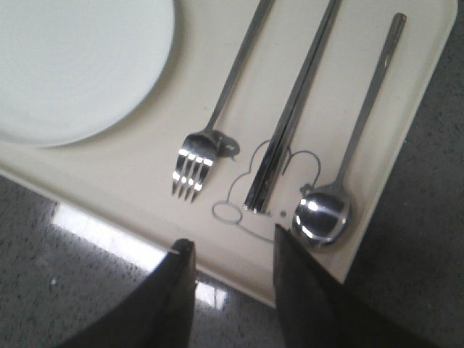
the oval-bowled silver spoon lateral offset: right 2.3 inches
